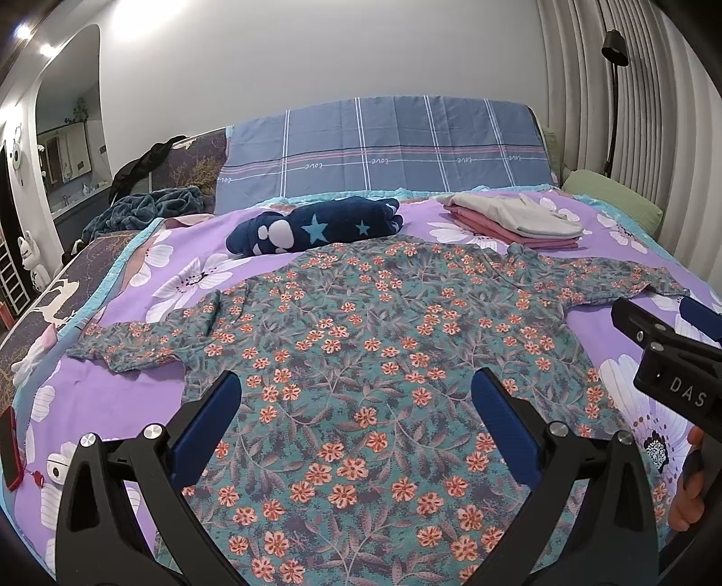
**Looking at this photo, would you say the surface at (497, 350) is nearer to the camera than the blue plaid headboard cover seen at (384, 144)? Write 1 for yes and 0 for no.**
1

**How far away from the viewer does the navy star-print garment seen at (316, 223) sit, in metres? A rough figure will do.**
0.51 m.

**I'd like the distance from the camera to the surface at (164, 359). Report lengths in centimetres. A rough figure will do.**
27 cm.

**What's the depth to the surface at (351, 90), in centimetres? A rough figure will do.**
103 cm.

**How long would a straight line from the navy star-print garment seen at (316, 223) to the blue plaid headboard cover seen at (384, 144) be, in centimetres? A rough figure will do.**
67 cm.

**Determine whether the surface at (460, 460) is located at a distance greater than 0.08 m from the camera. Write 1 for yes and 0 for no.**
1

